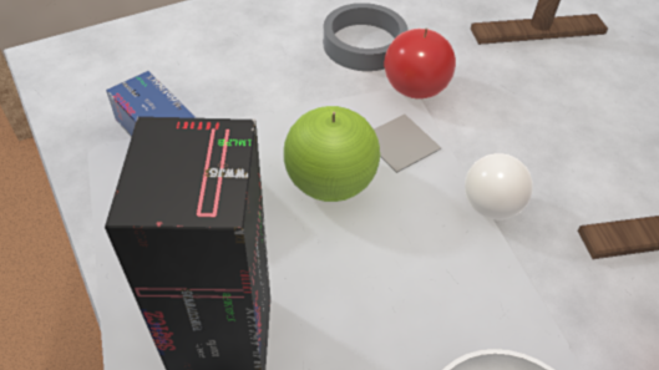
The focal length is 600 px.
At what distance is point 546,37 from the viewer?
2.288ft

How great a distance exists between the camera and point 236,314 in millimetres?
338

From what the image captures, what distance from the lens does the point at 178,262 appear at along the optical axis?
0.296 metres

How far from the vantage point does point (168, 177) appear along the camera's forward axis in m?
0.292

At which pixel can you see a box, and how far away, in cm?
(197,248), 28.7 cm

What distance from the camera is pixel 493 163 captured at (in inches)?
19.60

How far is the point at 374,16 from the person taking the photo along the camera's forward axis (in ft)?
2.284

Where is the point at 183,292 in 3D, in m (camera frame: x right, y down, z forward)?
(-0.077, 0.056, 0.319)

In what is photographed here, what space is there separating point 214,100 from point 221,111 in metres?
0.018

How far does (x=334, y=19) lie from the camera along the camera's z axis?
674mm

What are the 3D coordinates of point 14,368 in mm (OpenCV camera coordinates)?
(-722, 419, 1388)

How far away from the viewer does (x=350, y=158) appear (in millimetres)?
483
